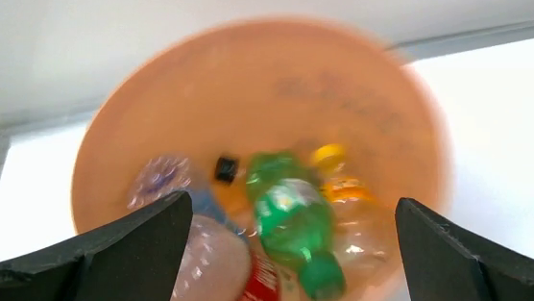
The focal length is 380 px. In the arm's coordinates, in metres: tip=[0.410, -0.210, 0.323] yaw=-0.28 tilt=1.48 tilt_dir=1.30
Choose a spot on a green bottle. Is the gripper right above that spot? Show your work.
Green bottle: pixel (293, 227)
Where the gripper would land: (311, 300)
Gap right in the image ≈ -0.014 m
Gap up in the image ≈ 0.052 m
Image right, in the arm's axes = (cos(yaw), sin(yaw)) = (cos(-0.28), sin(-0.28)) = (0.961, -0.276)
Image up, in the arm's axes = (-sin(yaw), cos(yaw)) = (0.276, 0.961)
Move = gap right · image right + gap up · image up = -0.014 · (0.961, -0.276) + 0.052 · (0.276, 0.961) = (0.001, 0.054) m
Goal = tip + move = (0.410, -0.210) + (0.001, 0.054) = (0.411, -0.156) m
Distance to move = √(0.001² + 0.054²) = 0.054 m
Lined up (within 0.02 m)? 0.054 ≥ 0.02, so no
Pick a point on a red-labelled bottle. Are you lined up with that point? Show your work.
Red-labelled bottle: pixel (254, 297)
Where the gripper would land: (311, 300)
Gap right in the image ≈ -0.034 m
Gap up in the image ≈ -0.007 m
Image right, in the arm's axes = (cos(yaw), sin(yaw)) = (cos(-0.28), sin(-0.28)) = (0.961, -0.276)
Image up, in the arm's axes = (-sin(yaw), cos(yaw)) = (0.276, 0.961)
Move = gap right · image right + gap up · image up = -0.034 · (0.961, -0.276) + (-0.007) · (0.276, 0.961) = (-0.035, 0.003) m
Goal = tip + move = (0.410, -0.210) + (-0.035, 0.003) = (0.375, -0.207) m
Distance to move = √((-0.035)² + 0.003²) = 0.035 m
Lined up (within 0.02 m)? 0.035 ≥ 0.02, so no
